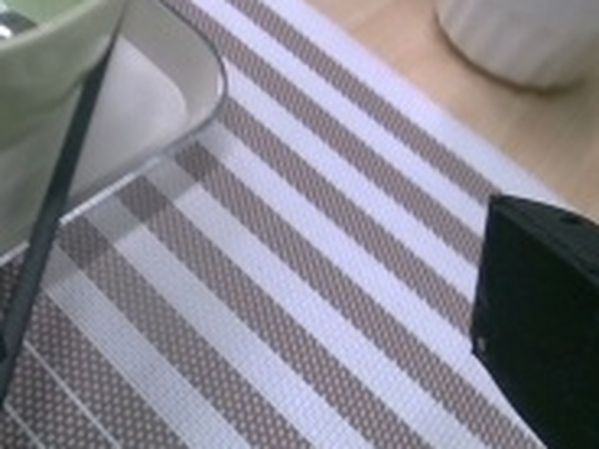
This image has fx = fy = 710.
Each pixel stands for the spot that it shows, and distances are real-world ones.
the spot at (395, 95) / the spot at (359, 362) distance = 105 millimeters
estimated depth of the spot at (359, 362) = 191 millimeters
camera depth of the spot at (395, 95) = 255 millimeters
